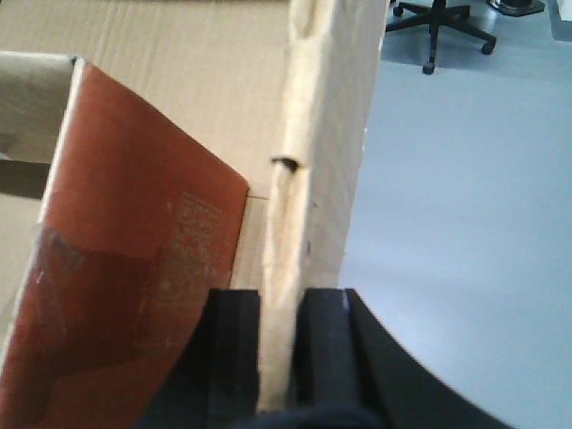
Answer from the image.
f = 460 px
Need the farther of the spot at column 46, row 66 and the spot at column 135, row 87 from the camera.
[1] the spot at column 46, row 66
[2] the spot at column 135, row 87
Answer: 2
The spot at column 227, row 155 and the spot at column 534, row 327: how much farther off is the second one?
[1] 14.5 inches
[2] 6.9 inches
[3] 30.6 inches
Answer: 3
Estimate, in the real 3D scene, the distance from the spot at column 227, row 155 to the spot at column 496, row 174.
[1] 22.8 inches
[2] 71.3 inches
[3] 40.3 inches
[4] 126.1 inches
Answer: 3
What's the depth to the spot at column 208, row 328?
[1] 3.9 inches
[2] 2.7 inches
[3] 1.9 inches
Answer: 1
